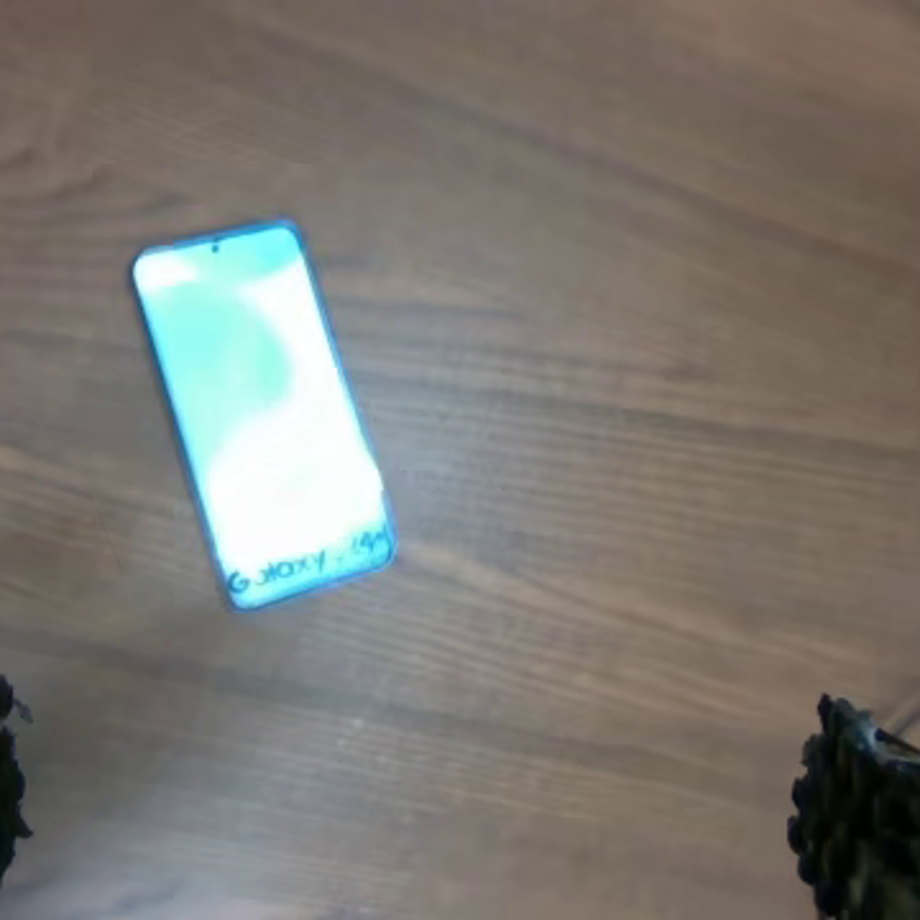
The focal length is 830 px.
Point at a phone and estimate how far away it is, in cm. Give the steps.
Pixel: (274, 443)
Opposite edges: (211, 235), (318, 587)
Size in pixels = √((318 - 211)² + (587 - 235)²) = 368 px
Real size ≈ 15.7 cm
Depth = focal length · real size / size in pixels = 830 · 15.7 / 368 = 35.4 cm
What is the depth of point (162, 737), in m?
0.343
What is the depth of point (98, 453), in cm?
34.4
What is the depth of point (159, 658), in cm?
34.5
